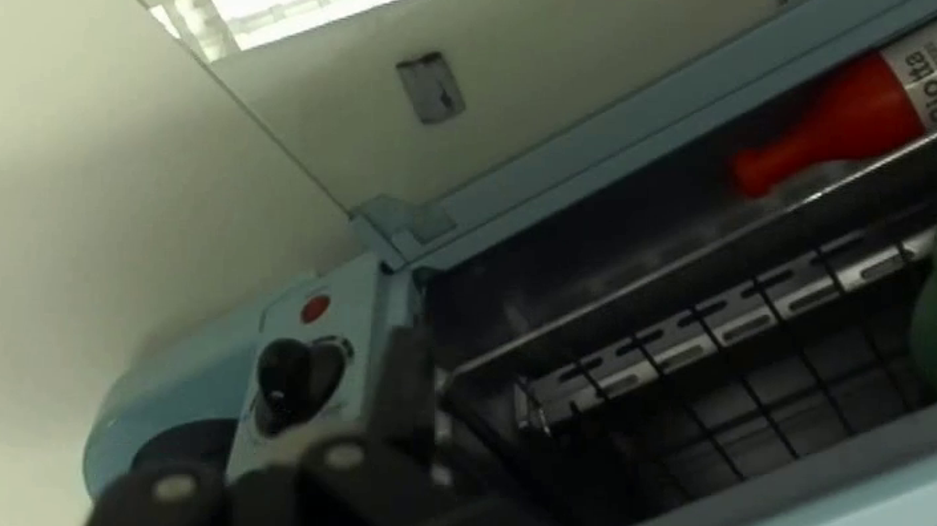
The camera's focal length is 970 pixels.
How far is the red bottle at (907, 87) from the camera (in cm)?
30.2
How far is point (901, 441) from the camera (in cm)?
19.0
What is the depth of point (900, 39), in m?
0.309
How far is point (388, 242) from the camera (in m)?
0.346
